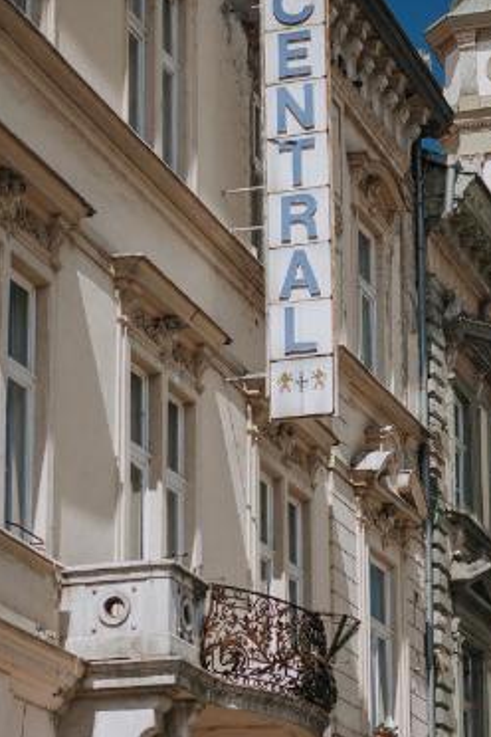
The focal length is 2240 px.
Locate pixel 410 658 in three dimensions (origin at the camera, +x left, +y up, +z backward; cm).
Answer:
(-208, -365, -2803)

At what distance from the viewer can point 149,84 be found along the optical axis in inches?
874

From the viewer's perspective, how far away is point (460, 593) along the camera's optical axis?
3041cm

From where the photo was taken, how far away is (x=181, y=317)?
71.4ft

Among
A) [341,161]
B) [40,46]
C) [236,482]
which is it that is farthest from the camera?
[341,161]

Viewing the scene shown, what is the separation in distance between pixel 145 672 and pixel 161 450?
3.33 m

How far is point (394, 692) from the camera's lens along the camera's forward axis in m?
27.7

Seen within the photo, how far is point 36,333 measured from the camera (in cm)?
1905

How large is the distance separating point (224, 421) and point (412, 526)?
618cm

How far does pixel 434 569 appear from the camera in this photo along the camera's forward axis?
29305 millimetres

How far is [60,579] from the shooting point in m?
18.7

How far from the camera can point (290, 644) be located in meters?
20.3

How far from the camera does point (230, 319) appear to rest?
23389 millimetres

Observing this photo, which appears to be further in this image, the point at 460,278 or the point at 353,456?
the point at 460,278

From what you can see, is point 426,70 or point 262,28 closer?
point 262,28

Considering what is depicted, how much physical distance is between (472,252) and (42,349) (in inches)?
588

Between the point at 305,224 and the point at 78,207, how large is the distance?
409 cm

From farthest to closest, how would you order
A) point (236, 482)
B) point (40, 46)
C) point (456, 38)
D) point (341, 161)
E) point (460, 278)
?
point (456, 38) > point (460, 278) > point (341, 161) > point (236, 482) > point (40, 46)

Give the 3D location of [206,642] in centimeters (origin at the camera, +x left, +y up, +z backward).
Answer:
(34, -240, -1951)

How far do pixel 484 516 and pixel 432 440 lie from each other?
10.5 ft

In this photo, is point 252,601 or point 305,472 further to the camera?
point 305,472

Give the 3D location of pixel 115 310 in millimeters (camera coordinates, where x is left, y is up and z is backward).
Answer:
(1180, 528, -20513)

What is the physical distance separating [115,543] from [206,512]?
237cm
